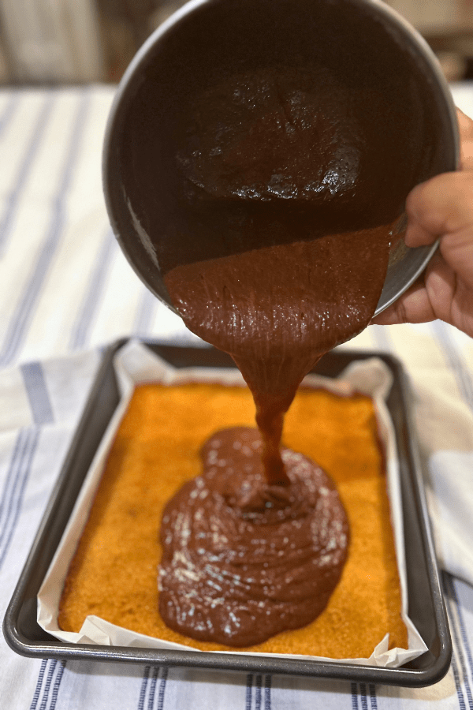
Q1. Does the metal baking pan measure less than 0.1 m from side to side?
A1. no

